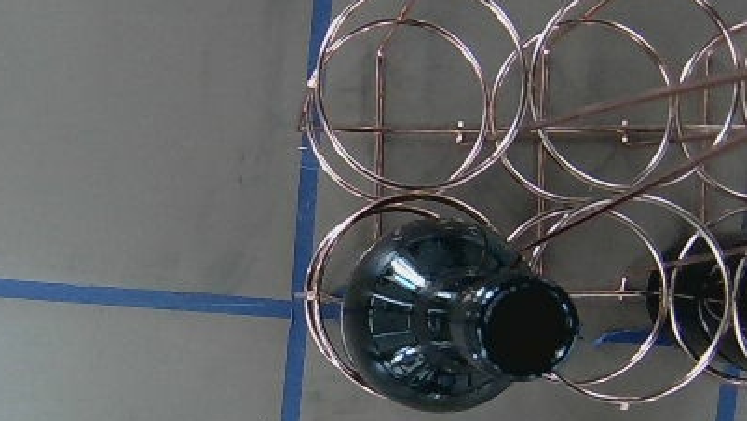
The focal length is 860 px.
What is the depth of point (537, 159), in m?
0.46
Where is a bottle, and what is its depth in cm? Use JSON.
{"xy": [451, 319], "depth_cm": 25.2}
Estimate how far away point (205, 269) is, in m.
0.47
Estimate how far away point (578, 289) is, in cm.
46.8
